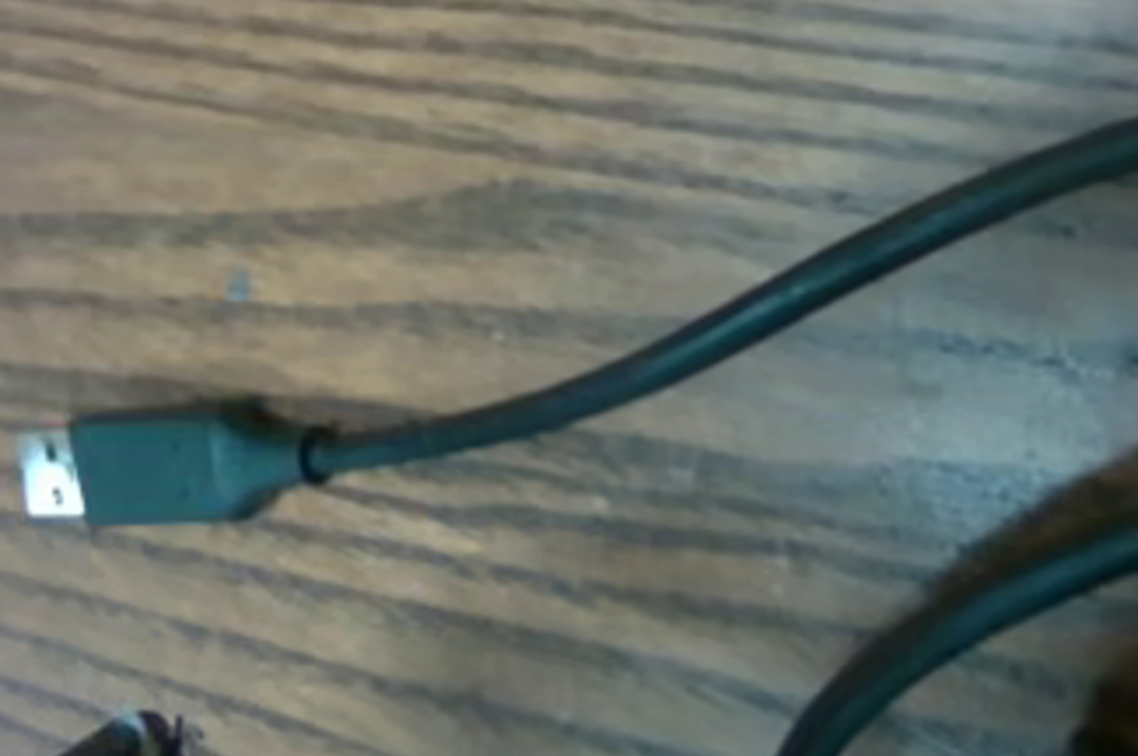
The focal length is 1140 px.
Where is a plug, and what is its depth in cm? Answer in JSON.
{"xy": [197, 463], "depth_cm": 13.7}
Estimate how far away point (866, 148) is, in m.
0.104
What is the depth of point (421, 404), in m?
0.127
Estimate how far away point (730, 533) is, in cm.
11.2
